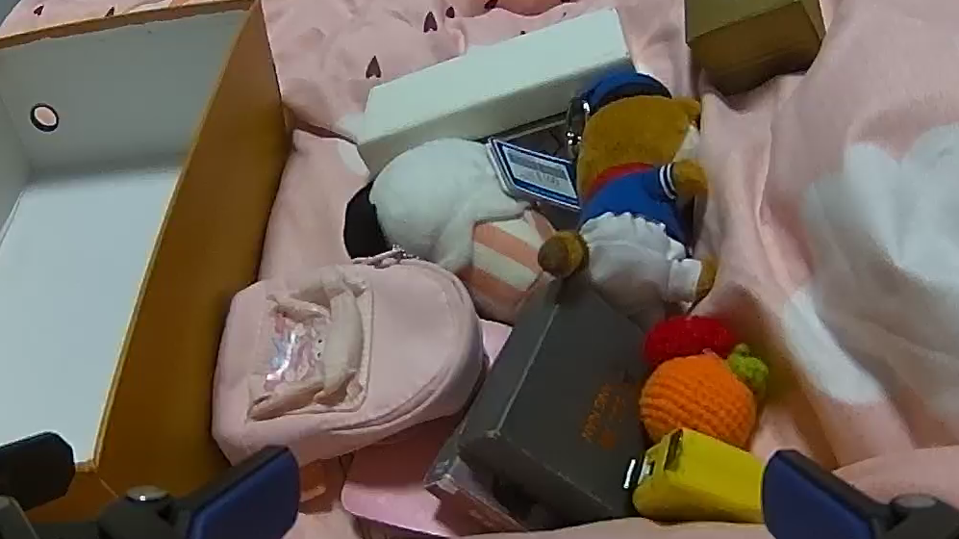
(1) In the real world, how wide is the plain dark grey box located at (553, 423)?
(a) 0.06 m (b) 0.11 m (c) 0.04 m (d) 0.02 m
Solution: a
(2) how long the white box located at (526, 79) in real life
(a) 0.91 m (b) 0.28 m (c) 0.50 m (d) 0.15 m
Solution: d
(3) Which is closer to where the photo was taken from, the white box located at (526, 79) or the gold box located at (750, 1)?
(a) the white box (b) the gold box
Solution: b
(4) What's the distance from my viewpoint to the plain dark grey box located at (553, 423)?
(a) 0.26 m (b) 0.50 m
Solution: a
